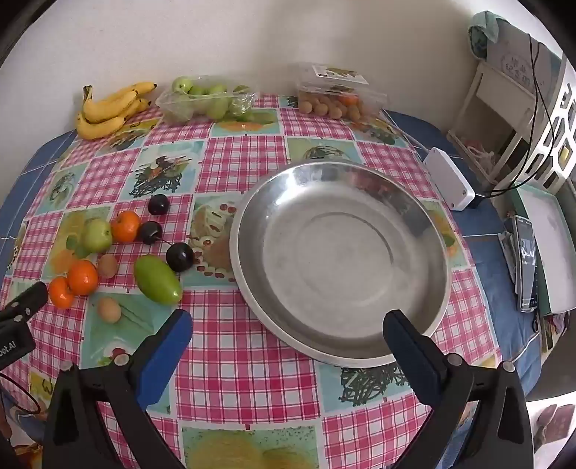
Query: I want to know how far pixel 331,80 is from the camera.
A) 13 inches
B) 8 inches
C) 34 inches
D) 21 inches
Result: A
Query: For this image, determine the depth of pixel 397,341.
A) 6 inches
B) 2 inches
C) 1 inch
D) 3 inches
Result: D
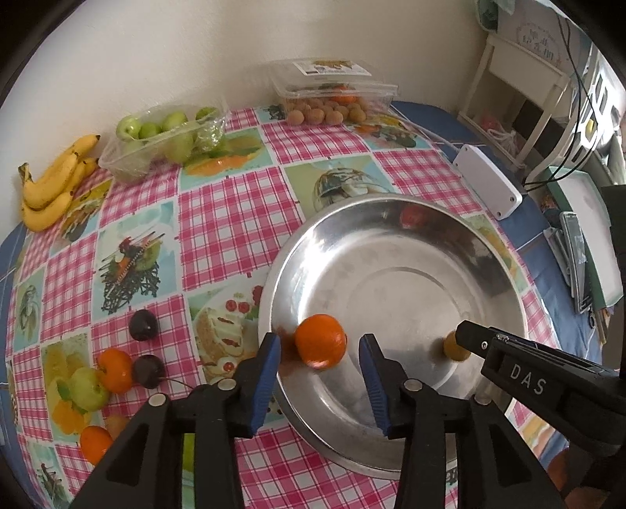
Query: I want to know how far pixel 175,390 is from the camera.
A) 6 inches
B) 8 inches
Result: A
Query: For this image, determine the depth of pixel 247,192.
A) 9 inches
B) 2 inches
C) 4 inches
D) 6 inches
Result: A
